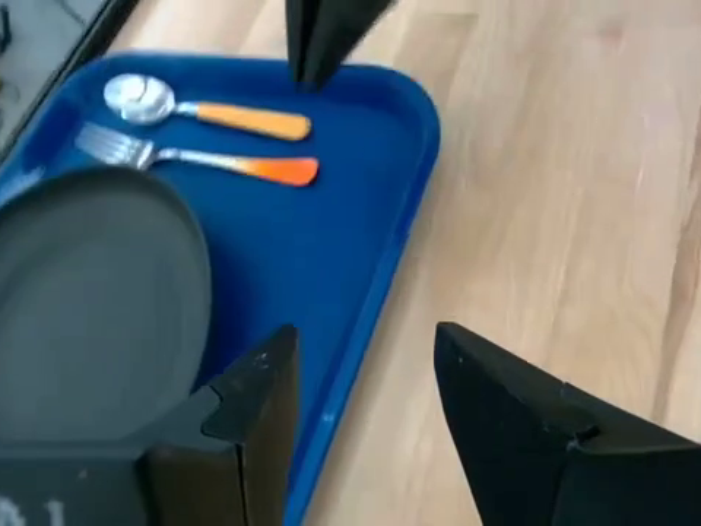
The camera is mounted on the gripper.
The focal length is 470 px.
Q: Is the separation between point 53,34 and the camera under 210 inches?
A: yes
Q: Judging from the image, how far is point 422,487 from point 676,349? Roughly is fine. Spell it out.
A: five inches
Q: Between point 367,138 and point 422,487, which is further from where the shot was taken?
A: point 367,138
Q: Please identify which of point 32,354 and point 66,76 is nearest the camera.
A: point 32,354
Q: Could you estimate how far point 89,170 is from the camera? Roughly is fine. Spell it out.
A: thirteen inches
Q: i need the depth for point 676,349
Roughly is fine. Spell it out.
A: nine inches
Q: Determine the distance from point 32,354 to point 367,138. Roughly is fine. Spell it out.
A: eleven inches
